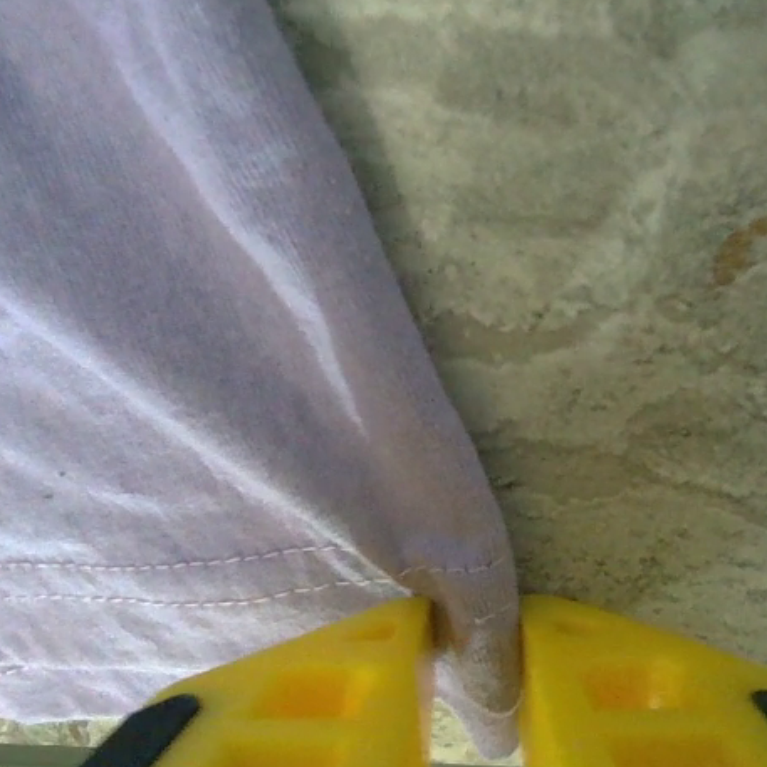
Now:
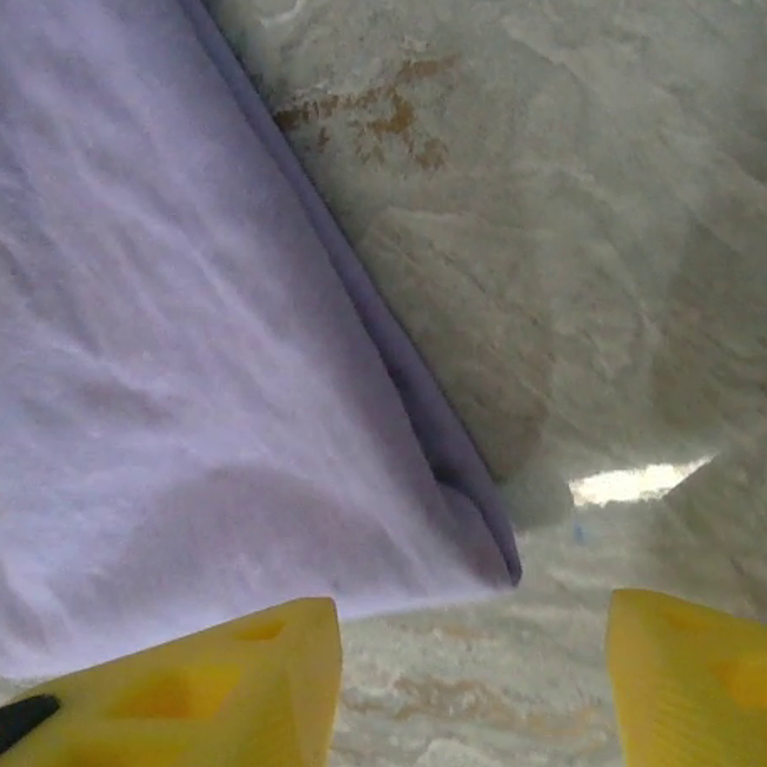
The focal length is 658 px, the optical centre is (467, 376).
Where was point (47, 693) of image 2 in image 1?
on the gripper
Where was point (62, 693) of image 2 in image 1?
on the gripper
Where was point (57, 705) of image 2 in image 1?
on the gripper
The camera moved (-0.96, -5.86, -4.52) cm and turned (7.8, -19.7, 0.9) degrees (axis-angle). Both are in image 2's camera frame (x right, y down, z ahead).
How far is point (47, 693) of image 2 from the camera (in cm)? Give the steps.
Match in image 1: it moves with the camera, so can't triangulate
Depth ≈ 6.6 cm
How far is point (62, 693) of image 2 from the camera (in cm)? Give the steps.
Match in image 1: it moves with the camera, so can't triangulate
Depth ≈ 6.5 cm
